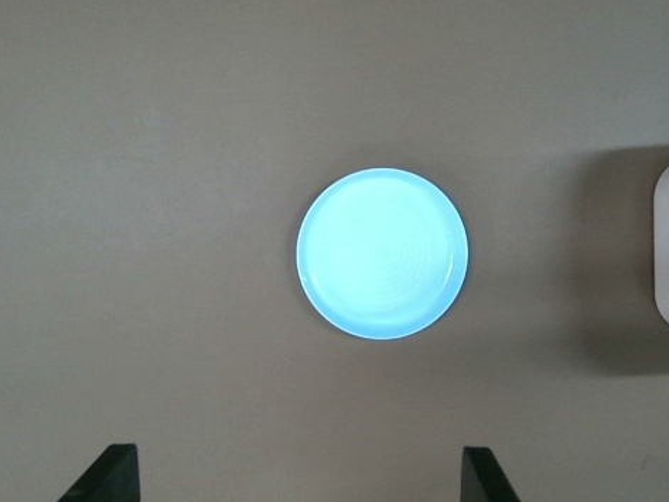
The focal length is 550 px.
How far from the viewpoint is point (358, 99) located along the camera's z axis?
23.94 inches

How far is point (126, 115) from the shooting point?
60.5 centimetres

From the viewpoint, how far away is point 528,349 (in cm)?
62.0

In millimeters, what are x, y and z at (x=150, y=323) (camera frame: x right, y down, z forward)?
(-207, 82, 614)

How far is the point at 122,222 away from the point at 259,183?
0.522 ft

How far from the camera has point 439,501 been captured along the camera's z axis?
625 mm

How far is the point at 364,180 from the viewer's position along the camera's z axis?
59.9 centimetres

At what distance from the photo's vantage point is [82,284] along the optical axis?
611mm

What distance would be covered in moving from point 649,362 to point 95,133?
2.222ft

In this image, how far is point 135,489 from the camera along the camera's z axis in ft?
0.49

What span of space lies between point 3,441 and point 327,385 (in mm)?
378

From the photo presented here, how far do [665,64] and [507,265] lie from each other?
11.11 inches

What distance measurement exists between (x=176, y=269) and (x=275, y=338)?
135 millimetres

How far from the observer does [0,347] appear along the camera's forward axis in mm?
613

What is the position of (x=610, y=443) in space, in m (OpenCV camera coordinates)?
(0.321, 0.224, 0.625)

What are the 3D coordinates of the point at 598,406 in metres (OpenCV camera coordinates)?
(0.305, 0.180, 0.623)

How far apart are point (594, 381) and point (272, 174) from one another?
436mm

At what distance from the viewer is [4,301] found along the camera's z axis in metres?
0.61
